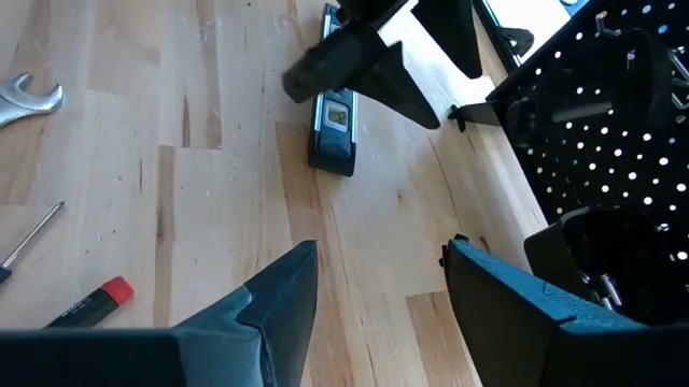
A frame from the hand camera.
1. Would the centre of the photo get closer to the peg board near (608,166) if the peg board near (608,166) were nudged slightly leftward?
Yes.
2. If you covered the left half of this photo with your hand, would most of the black-handled screwdriver near (8,261) still be visible?
No.
